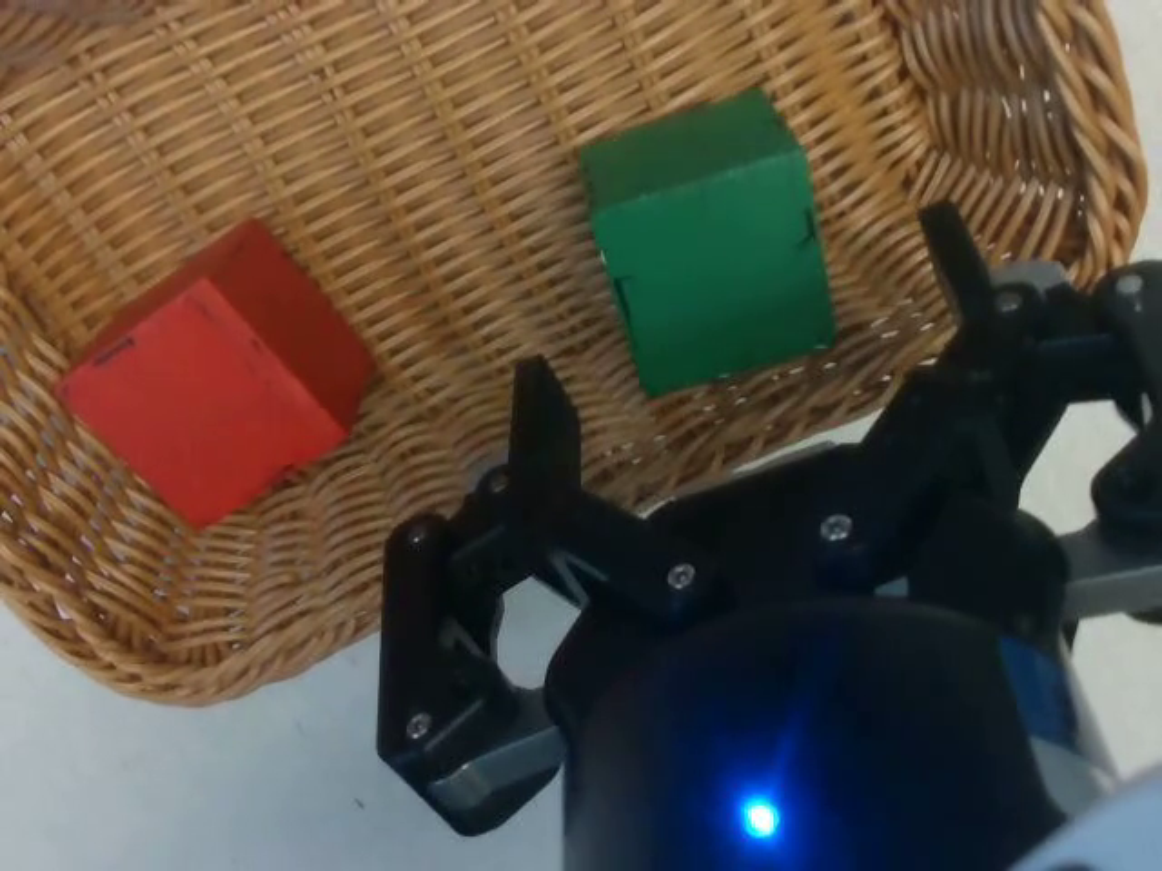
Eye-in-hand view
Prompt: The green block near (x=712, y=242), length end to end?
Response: It comes to about 0.07 metres.

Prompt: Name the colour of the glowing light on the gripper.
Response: Bright blue

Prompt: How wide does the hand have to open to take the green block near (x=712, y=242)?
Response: Around 0.05 metres across.

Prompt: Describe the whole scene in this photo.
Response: A black robotic gripper with two open fingers is positioned over the edge of a woven wicker basket. Inside the basket are two separate blocks, one red and one green. The basket rests on a pale surface.

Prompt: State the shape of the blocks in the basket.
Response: The blocks are shaped like cubes.

